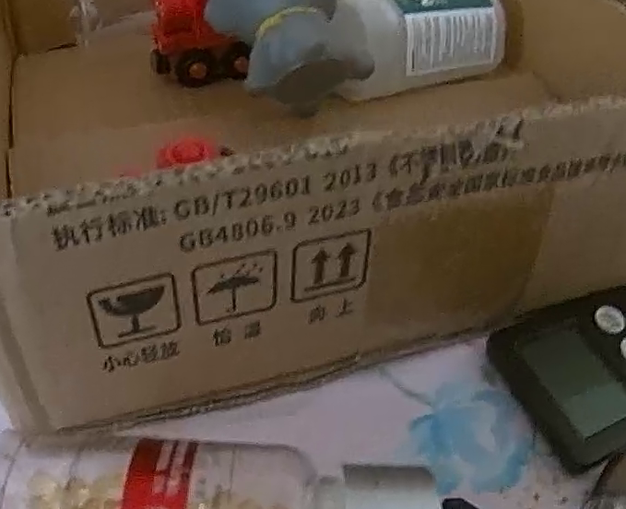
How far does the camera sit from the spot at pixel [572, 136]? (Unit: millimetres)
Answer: 167 mm
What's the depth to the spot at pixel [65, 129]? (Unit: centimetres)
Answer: 26.4 cm
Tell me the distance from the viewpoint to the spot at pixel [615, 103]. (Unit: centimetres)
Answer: 16.7 cm
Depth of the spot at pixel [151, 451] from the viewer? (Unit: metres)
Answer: 0.123 m
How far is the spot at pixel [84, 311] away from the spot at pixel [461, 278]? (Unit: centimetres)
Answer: 10.0 cm
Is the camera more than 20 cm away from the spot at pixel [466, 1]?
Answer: Yes
